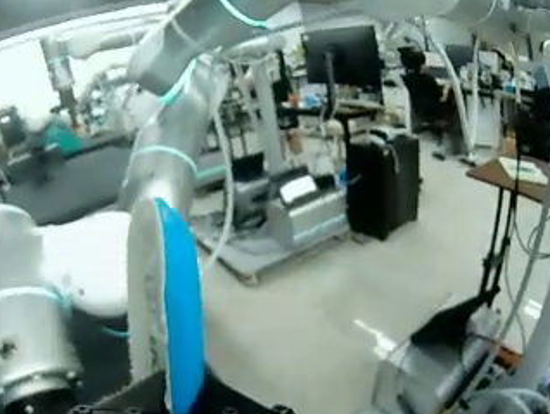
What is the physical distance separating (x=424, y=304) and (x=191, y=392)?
5.746 feet

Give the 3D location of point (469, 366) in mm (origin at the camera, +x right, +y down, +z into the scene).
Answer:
(575, 409, 855)

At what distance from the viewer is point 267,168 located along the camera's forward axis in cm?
251.1

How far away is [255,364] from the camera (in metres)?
1.35

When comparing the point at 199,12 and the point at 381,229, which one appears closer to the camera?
the point at 199,12

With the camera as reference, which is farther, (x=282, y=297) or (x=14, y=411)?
(x=282, y=297)

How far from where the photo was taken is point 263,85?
81.95 inches

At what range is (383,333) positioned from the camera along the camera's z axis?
146.7 centimetres

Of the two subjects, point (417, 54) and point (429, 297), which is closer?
point (429, 297)

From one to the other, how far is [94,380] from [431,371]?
849 mm

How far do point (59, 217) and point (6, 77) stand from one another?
18.159 feet

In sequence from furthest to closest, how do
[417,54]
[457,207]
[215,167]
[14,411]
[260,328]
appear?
[417,54] > [215,167] > [457,207] > [260,328] > [14,411]

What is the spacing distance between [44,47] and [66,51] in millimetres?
113

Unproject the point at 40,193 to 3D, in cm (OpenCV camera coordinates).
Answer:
(-101.7, -8.5, 137.1)

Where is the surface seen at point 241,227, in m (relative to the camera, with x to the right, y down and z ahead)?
(-0.219, 0.136, 2.378)

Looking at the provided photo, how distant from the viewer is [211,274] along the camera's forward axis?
2.02 m

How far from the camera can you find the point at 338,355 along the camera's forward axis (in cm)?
136.5

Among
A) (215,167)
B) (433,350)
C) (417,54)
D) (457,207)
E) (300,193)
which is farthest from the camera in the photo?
(417,54)

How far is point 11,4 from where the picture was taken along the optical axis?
3.92 meters

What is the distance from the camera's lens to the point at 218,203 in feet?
9.68

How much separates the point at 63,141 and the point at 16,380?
2.56 meters

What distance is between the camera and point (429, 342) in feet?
3.14

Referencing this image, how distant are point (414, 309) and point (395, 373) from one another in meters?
0.75
